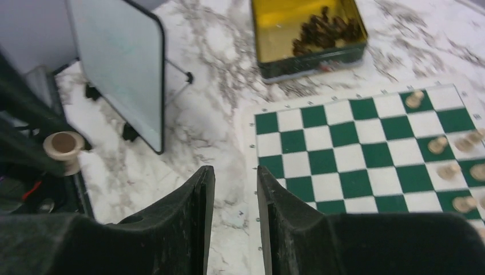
Tell me if the white square at pixel 349,156 would slide into a 2cm opening without touching the sides.
nope
What distance separates the board at pixel 339,142 from the camera in cm? Tell me briefly.
About 36.2cm.
